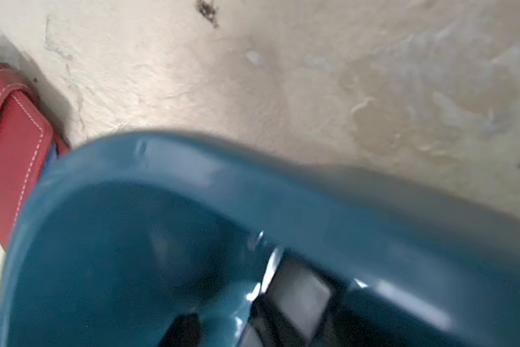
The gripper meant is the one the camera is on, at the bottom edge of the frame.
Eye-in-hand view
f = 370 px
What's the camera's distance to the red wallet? 18.4 centimetres
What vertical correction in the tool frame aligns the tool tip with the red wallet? 0.1 centimetres up
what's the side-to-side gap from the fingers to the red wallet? 13.1 centimetres to the left
